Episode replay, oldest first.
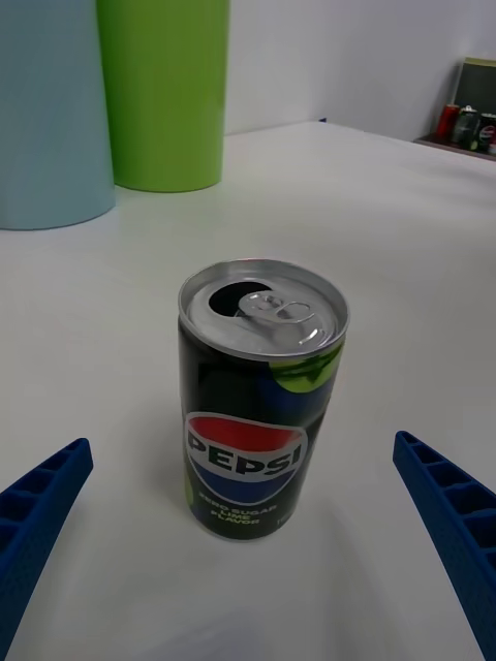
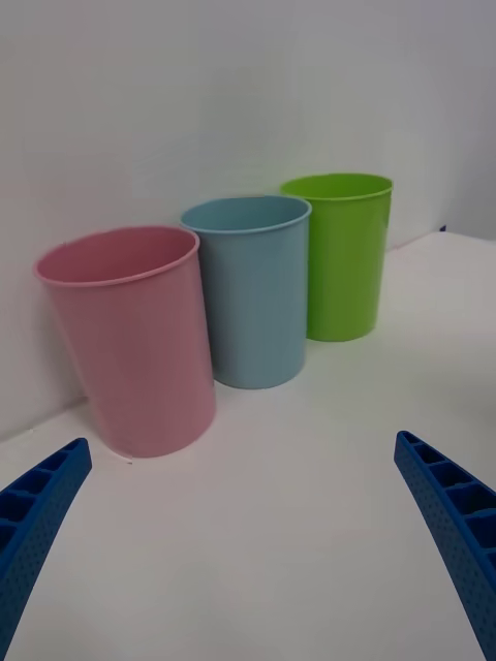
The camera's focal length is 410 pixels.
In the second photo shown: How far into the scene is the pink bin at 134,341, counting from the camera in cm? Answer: 38.2 cm.
